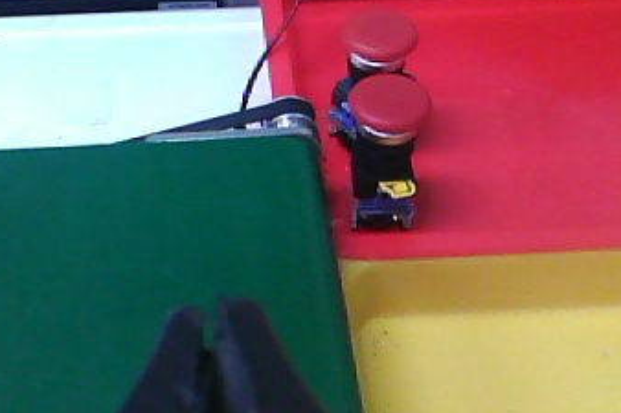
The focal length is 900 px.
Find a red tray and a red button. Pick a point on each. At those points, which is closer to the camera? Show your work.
Red tray: pixel (610, 72), depth ≈ 54.1 cm
Red button: pixel (390, 103), depth ≈ 41.5 cm
Comparison: 41.5 < 54.1
Answer: red button
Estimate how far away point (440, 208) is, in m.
0.47
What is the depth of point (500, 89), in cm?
53.4
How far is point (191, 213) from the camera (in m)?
0.38
